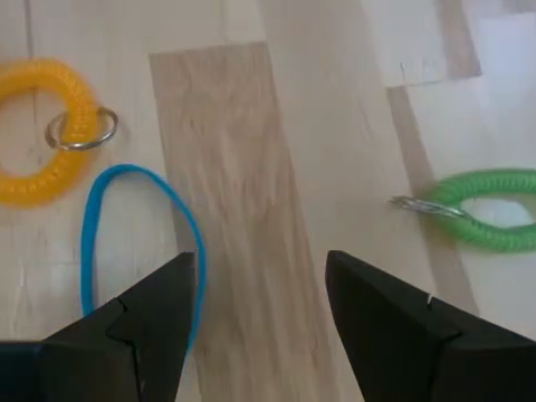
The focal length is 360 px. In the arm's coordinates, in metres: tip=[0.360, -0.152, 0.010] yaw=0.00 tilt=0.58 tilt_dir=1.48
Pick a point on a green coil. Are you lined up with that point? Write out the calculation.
Green coil: pixel (509, 209)
Spot straight below the gripper: (258, 270)
Gap right in the picture ~ 0.097 m
Gap up in the picture ~ 0.022 m
Picture right, in the arm's axes = (cos(yaw), sin(yaw)) = (cos(0.00), sin(0.00)) = (1.000, 0.000)
Picture up, in the arm's axes = (-sin(yaw), cos(yaw)) = (0.000, 1.000)
Move = gap right * picture right + gap up * picture up = 0.097 * (1.000, 0.000) + 0.022 * (0.000, 1.000) = (0.097, 0.022) m
New position = tip + move = (0.360, -0.152) + (0.097, 0.022) = (0.457, -0.130) m
Length of the move = sqrt(0.097**2 + 0.022**2) = 0.099 m
Lined up (within 0.02 m)? 0.099 >= 0.02, so no
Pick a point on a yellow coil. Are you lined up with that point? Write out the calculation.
Yellow coil: pixel (19, 146)
Spot straight below the gripper: (258, 270)
Gap right in the picture ~ -0.084 m
Gap up in the picture ~ 0.043 m
Picture right, in the arm's axes = (cos(yaw), sin(yaw)) = (cos(0.00), sin(0.00)) = (1.000, 0.000)
Picture up, in the arm's axes = (-sin(yaw), cos(yaw)) = (0.000, 1.000)
Move = gap right * picture right + gap up * picture up = -0.084 * (1.000, 0.000) + 0.043 * (0.000, 1.000) = (-0.084, 0.043) m
New position = tip + move = (0.360, -0.152) + (-0.084, 0.043) = (0.276, -0.109) m
Length of the move = sqrt((-0.084)**2 + 0.043**2) = 0.094 m
Lined up (within 0.02 m)? 0.094 >= 0.02, so no
